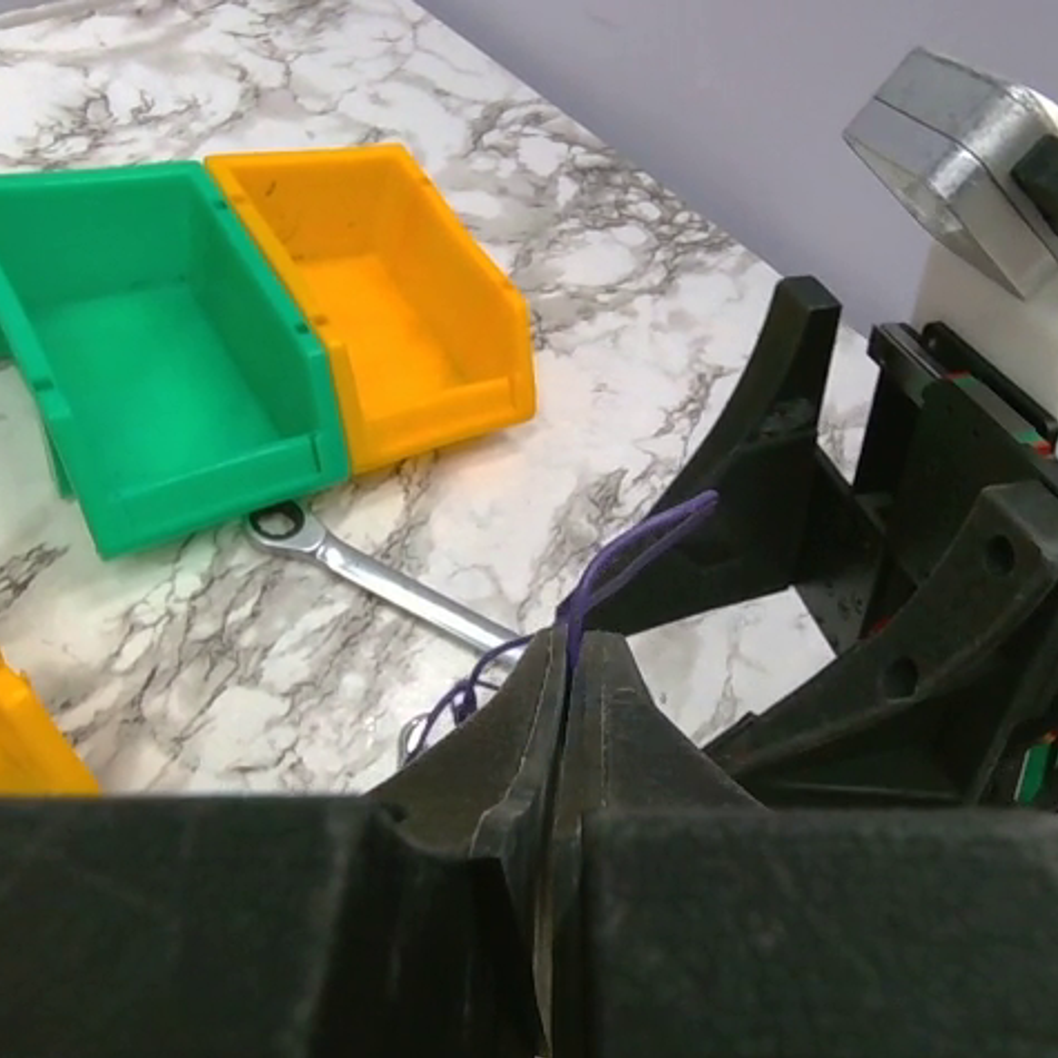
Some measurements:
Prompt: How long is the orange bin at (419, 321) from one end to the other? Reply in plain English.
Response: Estimated 18.3 centimeters.

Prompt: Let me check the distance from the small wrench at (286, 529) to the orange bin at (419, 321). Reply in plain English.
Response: I get 17.8 centimeters.

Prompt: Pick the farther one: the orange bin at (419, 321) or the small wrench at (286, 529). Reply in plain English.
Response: My answer is the orange bin.

